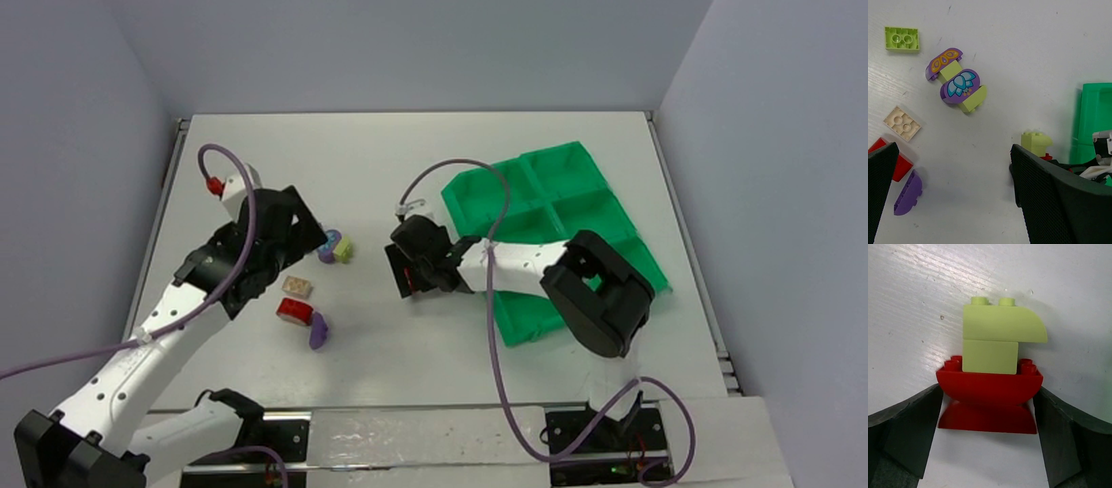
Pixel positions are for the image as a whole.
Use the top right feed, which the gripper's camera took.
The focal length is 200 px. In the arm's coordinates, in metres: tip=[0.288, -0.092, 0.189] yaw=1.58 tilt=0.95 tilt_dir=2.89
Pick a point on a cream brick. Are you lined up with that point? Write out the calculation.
Cream brick: pixel (902, 123)
Spot straight below the gripper: (921, 136)
Gap right in the image ≈ -0.031 m
Gap up in the image ≈ 0.019 m
Image right, in the arm's axes = (cos(yaw), sin(yaw)) = (cos(1.58), sin(1.58)) = (-0.009, 1.000)
Image up, in the arm's axes = (-sin(yaw), cos(yaw)) = (-1.000, -0.009)
Move = gap right × image right + gap up × image up = -0.031 × (-0.009, 1.000) + 0.019 × (-1.000, -0.009) = (-0.019, -0.031) m
Target = tip + move = (0.288, -0.092) + (-0.019, -0.031) = (0.269, -0.123) m
Length of the move = √((-0.019)² + (-0.031)²) = 0.036 m
Lined up (within 0.02 m)? 0.036 ≥ 0.02, so no
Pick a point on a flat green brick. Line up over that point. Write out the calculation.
Flat green brick: pixel (902, 39)
Spot straight below the gripper: (921, 136)
Gap right in the image ≈ -0.033 m
Gap up in the image ≈ 0.141 m
Image right, in the arm's axes = (cos(yaw), sin(yaw)) = (cos(1.58), sin(1.58)) = (-0.009, 1.000)
Image up, in the arm's axes = (-sin(yaw), cos(yaw)) = (-1.000, -0.009)
Move = gap right × image right + gap up × image up = -0.033 × (-0.009, 1.000) + 0.141 × (-1.000, -0.009) = (-0.141, -0.034) m
Target = tip + move = (0.288, -0.092) + (-0.141, -0.034) = (0.147, -0.126) m
Length of the move = √((-0.141)² + (-0.034)²) = 0.145 m
Lined up before the move (within 0.02 m)? 0.145 ≥ 0.02, so no
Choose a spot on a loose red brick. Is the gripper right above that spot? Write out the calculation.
Loose red brick: pixel (901, 163)
Spot straight below the gripper: (921, 136)
Gap right in the image ≈ -0.032 m
Gap up in the image ≈ -0.036 m
Image right, in the arm's axes = (cos(yaw), sin(yaw)) = (cos(1.58), sin(1.58)) = (-0.009, 1.000)
Image up, in the arm's axes = (-sin(yaw), cos(yaw)) = (-1.000, -0.009)
Move = gap right × image right + gap up × image up = -0.032 × (-0.009, 1.000) + (-0.036) × (-1.000, -0.009) = (0.036, -0.032) m
Target = tip + move = (0.288, -0.092) + (0.036, -0.032) = (0.324, -0.124) m
Length of the move = √(0.036² + (-0.032)²) = 0.048 m
Lined up (within 0.02 m)? 0.048 ≥ 0.02, so no
